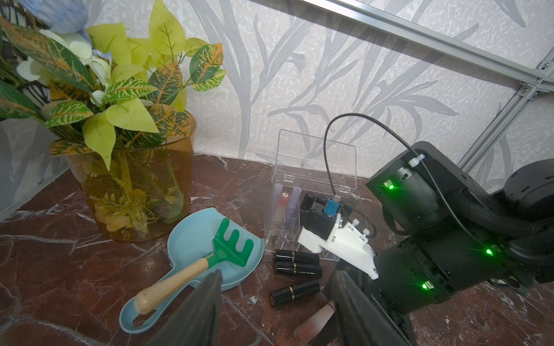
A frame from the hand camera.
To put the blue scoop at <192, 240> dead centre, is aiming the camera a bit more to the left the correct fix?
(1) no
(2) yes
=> 2
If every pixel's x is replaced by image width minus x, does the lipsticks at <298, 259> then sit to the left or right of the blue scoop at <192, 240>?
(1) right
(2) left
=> 2
